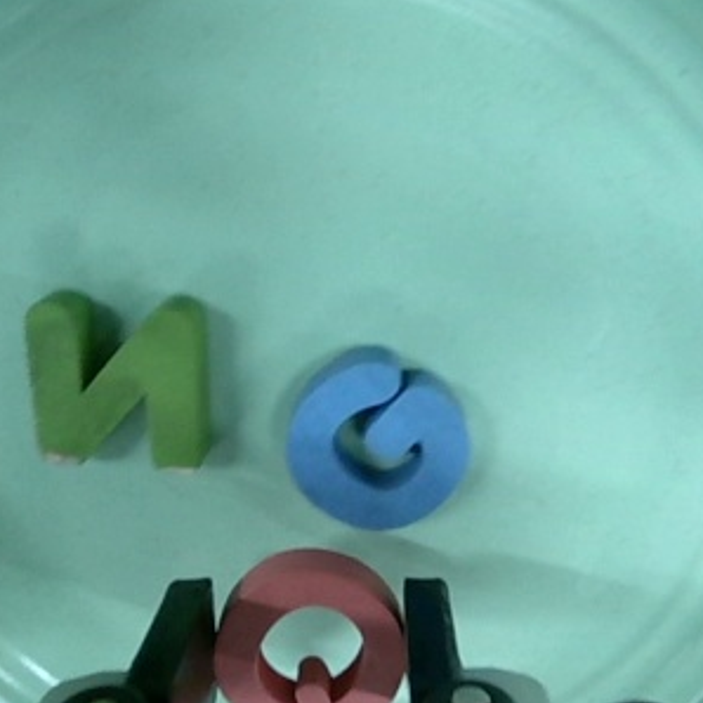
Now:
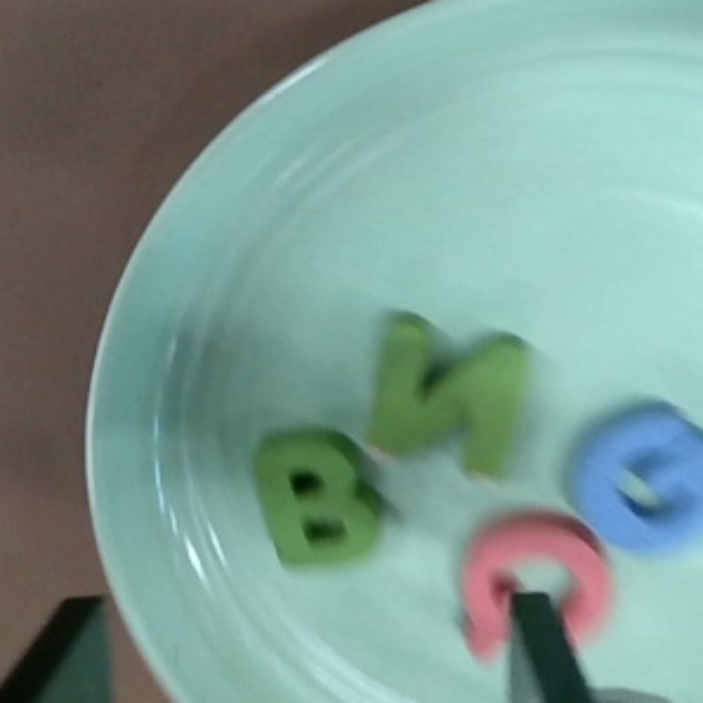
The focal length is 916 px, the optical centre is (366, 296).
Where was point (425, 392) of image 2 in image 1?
[88, 381]
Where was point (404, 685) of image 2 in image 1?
out of view
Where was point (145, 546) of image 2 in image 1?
out of view
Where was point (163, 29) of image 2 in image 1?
out of view
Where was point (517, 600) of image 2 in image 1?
on the gripper
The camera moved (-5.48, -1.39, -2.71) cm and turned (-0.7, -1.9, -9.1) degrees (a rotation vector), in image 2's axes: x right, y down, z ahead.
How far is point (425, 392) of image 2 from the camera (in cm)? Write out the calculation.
Match in image 1: (88, 381)
Lens distortion: small
With the camera's turn undone = (88, 381) rotated by (0.7, 1.9, 9.1) degrees = (112, 327)
Shift in x = 112 - 425 = -313 px
Pixels from centre = 112 - 366 = -254 px
Depth = (focal length * move right - pixels from centre * move ahead) / shift = (916 * (-5.48) - (-254) * (-2.71)) / (-313) = (-5019.68 - 688.34) / (-313) = -5708.02 / (-313) = 18.2 cm
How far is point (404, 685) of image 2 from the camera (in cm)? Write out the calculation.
Match in image 1: out of view, so can't triangulate
Depth by eye ≈ 21.3 cm
